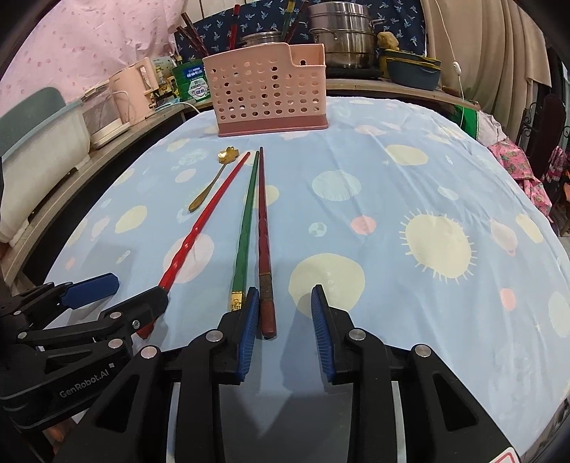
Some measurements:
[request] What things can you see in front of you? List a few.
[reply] chopsticks, small spoon, pink basket, metal pots, curtain
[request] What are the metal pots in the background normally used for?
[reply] cooking food
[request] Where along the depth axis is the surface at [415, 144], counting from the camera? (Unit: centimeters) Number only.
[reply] 24.7
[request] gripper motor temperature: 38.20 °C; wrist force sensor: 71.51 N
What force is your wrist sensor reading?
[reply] My wrist force sensor reads 71.51 N.
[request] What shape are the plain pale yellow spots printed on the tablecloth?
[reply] The plain pale yellow spots are round.
